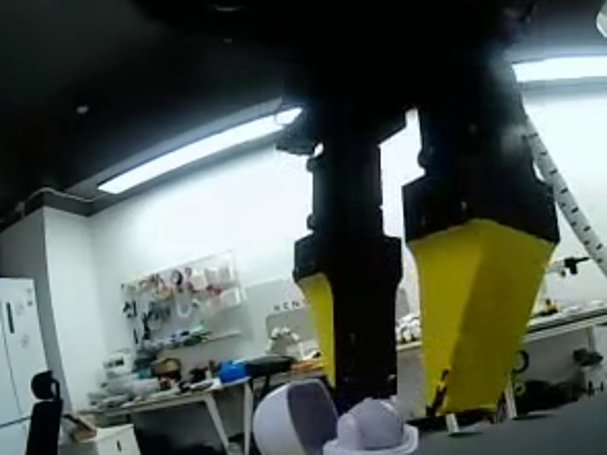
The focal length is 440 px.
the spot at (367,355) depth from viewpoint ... 4.5 inches
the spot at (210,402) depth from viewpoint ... 104.2 inches
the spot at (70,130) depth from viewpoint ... 144.2 inches
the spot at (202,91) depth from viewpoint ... 132.2 inches
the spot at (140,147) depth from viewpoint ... 133.3 inches
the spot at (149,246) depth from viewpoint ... 145.4 inches
